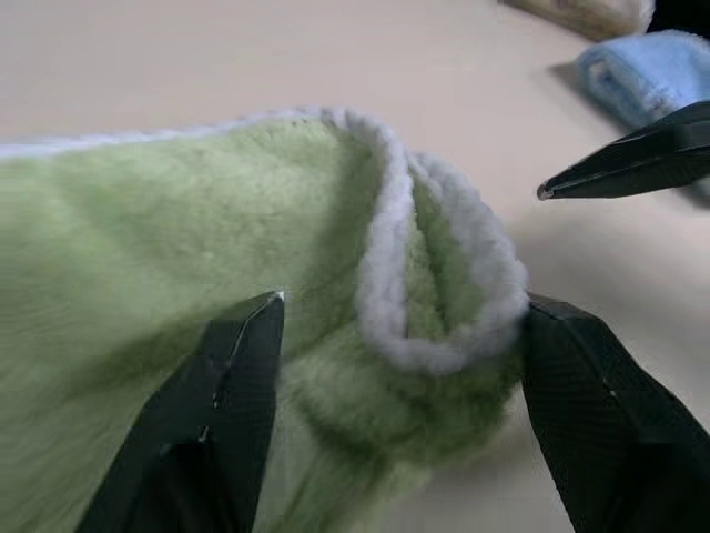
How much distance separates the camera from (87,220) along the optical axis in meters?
0.105

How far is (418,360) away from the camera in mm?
81

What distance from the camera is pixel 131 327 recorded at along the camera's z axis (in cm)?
10.2

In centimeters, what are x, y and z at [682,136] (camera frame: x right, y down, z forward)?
(8.4, -3.4, 11.0)

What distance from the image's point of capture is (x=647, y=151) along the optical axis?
0.114 meters

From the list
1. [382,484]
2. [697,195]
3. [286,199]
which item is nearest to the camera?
[382,484]

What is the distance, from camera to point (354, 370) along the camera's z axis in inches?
3.59

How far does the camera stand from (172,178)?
4.47 inches

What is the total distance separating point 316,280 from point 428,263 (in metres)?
0.029

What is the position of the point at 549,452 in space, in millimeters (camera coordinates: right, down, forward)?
(35, 33, 76)

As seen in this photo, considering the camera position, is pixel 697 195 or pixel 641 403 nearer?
pixel 641 403

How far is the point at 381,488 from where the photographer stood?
0.088 metres

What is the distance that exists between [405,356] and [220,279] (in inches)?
2.19

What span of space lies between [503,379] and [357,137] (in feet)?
0.267

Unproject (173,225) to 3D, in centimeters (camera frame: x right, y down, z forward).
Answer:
(-4.7, -1.1, 11.4)

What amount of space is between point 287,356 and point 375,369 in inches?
0.93

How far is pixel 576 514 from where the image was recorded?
0.231 ft

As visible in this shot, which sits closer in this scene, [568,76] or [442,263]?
[442,263]

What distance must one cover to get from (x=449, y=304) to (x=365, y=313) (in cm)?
1.8

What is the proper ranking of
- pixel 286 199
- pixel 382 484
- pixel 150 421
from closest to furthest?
1. pixel 150 421
2. pixel 382 484
3. pixel 286 199

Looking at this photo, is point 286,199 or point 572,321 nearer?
point 572,321

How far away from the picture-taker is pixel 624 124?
35.1cm

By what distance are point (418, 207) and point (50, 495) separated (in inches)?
4.05
